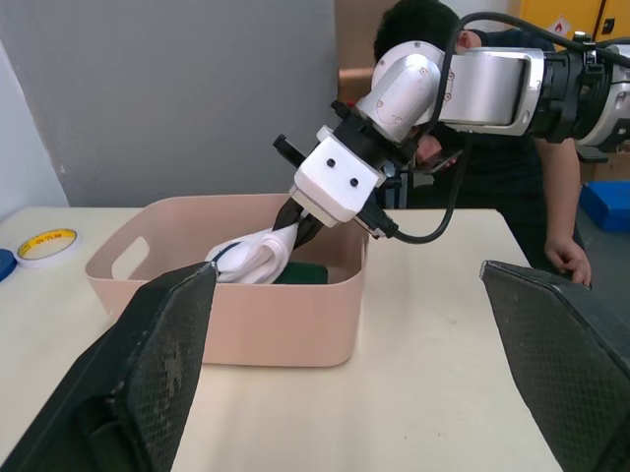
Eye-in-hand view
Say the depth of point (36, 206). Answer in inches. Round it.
29 inches

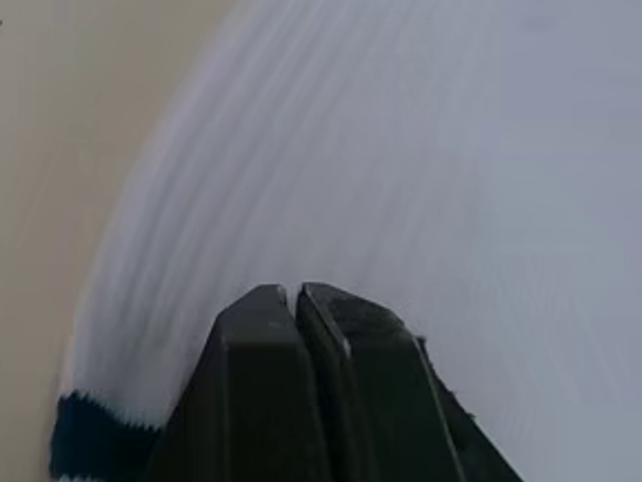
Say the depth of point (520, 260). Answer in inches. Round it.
5 inches

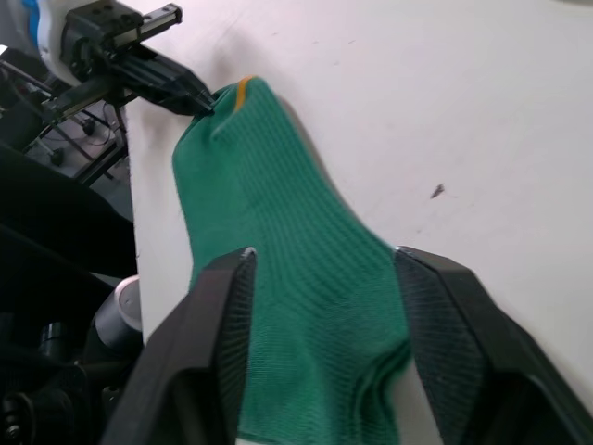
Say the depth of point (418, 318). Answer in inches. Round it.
3 inches

